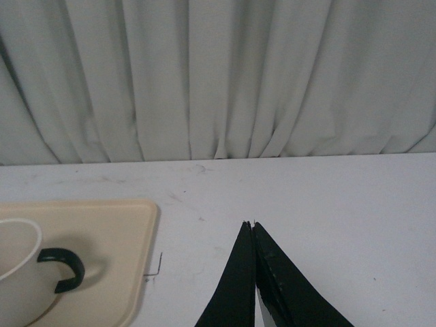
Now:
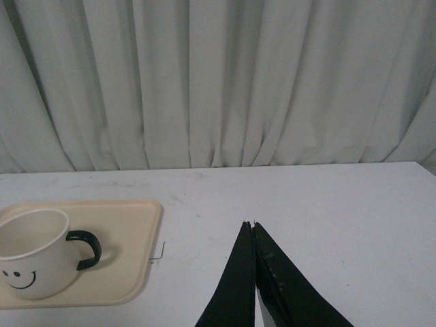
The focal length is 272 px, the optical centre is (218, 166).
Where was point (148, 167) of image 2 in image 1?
[143, 158]
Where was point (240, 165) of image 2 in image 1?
[247, 156]
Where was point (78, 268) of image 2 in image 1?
[57, 291]
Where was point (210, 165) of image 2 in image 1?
[213, 157]
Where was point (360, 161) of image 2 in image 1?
[382, 151]
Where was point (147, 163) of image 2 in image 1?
[141, 154]
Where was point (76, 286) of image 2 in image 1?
[55, 313]
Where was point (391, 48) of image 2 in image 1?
out of view
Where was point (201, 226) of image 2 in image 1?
[205, 232]
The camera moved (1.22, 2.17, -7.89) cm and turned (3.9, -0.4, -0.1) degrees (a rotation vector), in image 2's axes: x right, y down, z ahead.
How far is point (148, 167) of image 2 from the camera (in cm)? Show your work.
In image 1: (143, 158)
Lens distortion: small
Corrected for the turn = (143, 158) rotated by (-3.9, 0.4, 0.1) degrees = (145, 176)
Parallax in y = 176 - 167 = 9 px, too small to triangulate
Estimated depth ≈ 65.3 cm
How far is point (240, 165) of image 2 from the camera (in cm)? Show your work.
In image 1: (247, 156)
Lens distortion: small
Corrected for the turn = (247, 156) rotated by (-3.9, 0.4, 0.1) degrees = (249, 175)
Parallax in y = 175 - 165 = 10 px
Pixels from centre = 175 - 166 = 9 px
Depth = (focal length · move down - pixels from centre · move ahead) / parallax = (272 · 2.17 - 9 · (-7.89)) / 10 = (590.24 - (-71.01)) / 10 = 661.25 / 10 = 66.1 cm
